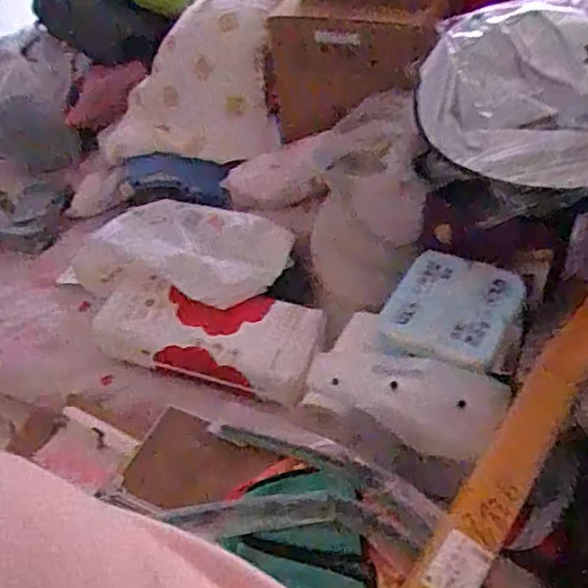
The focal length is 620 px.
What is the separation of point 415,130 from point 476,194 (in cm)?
17.4

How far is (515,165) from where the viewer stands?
1028 mm

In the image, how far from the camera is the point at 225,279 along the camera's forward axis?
1.255m

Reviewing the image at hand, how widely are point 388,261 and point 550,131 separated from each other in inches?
13.89

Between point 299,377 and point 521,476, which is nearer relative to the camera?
point 521,476

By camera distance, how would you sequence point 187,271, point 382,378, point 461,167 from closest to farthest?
point 382,378, point 461,167, point 187,271

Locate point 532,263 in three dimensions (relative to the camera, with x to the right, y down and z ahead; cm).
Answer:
(40.6, -5.1, 105.6)

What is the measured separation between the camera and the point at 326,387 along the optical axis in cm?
98.3

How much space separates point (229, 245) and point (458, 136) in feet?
1.705

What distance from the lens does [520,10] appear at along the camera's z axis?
3.691 feet

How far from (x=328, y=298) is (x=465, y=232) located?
0.302 metres

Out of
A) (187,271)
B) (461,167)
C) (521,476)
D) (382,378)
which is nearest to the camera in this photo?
(521,476)

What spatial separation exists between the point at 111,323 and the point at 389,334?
22.78 inches

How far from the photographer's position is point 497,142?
1.041m

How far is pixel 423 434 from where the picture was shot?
0.919m

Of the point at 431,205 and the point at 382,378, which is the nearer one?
the point at 382,378

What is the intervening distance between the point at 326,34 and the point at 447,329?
2.253 ft

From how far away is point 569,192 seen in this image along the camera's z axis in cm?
100.2

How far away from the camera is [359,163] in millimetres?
1165

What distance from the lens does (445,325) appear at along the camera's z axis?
39.34 inches

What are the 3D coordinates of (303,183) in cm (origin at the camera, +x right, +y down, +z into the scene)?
(2.0, -22.9, 129.2)

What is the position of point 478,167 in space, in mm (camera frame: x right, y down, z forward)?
(312, -213, 1049)
